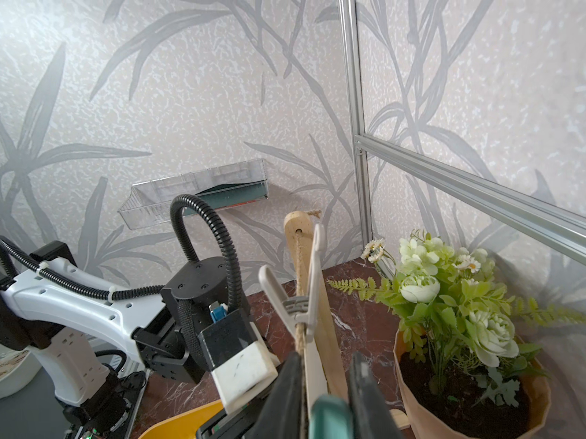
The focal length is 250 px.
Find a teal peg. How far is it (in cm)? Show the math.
Position in the image: (330, 418)
Opposite edges: (309, 416), (352, 416)
Size in pixels = 352 - 309 = 43 px
Real size ≈ 1.2 cm
Distance = focal length · real size / size in pixels = 250 · 1.2 / 43 = 7.0 cm
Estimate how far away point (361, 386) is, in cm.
6.7
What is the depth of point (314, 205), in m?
0.840
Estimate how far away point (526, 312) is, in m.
0.321
